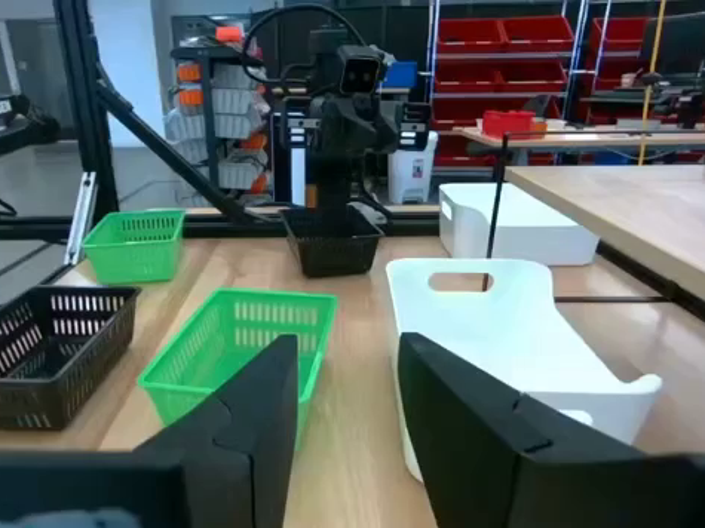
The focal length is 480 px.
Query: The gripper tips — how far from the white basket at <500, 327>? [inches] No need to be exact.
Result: 14
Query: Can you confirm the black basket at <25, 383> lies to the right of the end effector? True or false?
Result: False.
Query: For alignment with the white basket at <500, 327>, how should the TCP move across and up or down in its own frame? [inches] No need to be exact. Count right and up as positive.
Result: 7, -6
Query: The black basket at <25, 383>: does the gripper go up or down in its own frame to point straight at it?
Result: down
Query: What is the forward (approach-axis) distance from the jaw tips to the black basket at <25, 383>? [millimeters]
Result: 172
